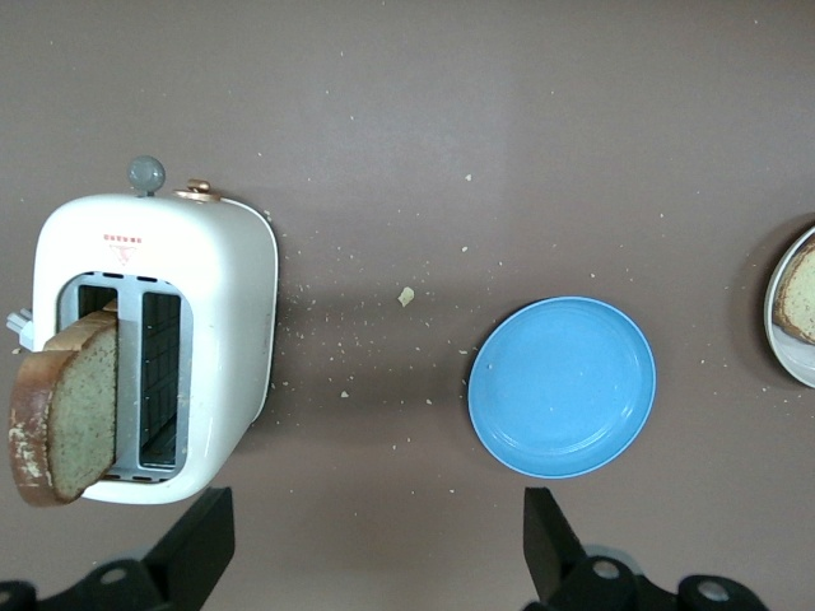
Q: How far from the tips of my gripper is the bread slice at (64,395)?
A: 221 millimetres
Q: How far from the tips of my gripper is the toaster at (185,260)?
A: 232 millimetres
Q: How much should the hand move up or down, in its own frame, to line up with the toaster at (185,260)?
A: 82 millimetres up
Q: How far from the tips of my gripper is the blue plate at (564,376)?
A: 405 millimetres
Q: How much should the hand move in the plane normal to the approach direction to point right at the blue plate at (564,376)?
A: 174 millimetres to the right / 39 millimetres down
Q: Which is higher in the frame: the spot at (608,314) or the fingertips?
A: the spot at (608,314)
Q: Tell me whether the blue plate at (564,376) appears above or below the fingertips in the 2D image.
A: above
